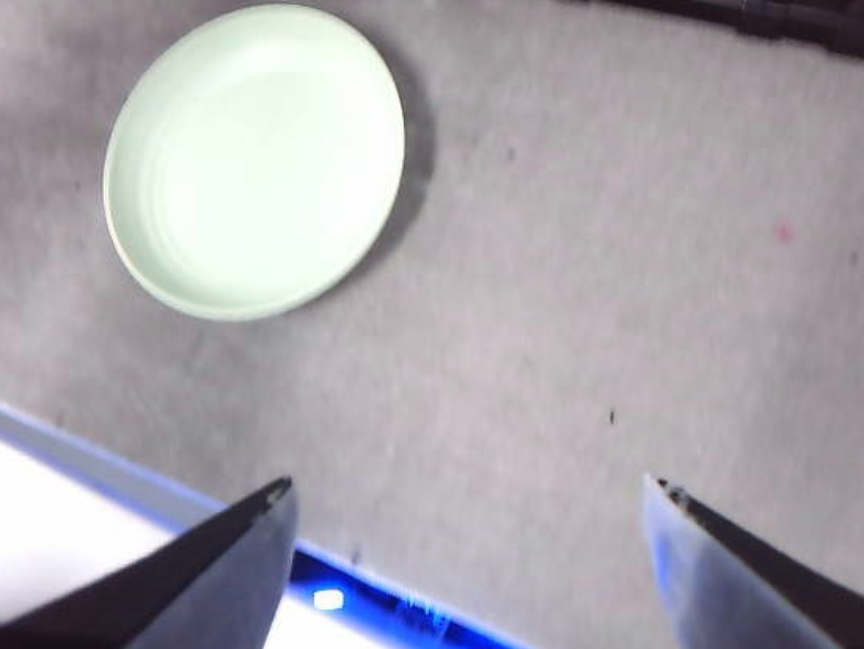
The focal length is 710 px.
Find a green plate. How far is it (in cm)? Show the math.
Position in the image: (253, 159)
Endpoints: (126, 268), (385, 60)
Size in pixels = sqrt((385 - 126)^2 + (268 - 60)^2) = 332 px
Physical size ≈ 20.2 cm
Depth = focal length * physical size / size in pixels = 710 * 20.2 / 332 = 43.2 cm
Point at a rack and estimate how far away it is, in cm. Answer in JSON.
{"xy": [756, 8], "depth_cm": 38.4}
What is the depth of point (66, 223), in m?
0.480
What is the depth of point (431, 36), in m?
0.447
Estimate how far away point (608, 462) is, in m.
0.378
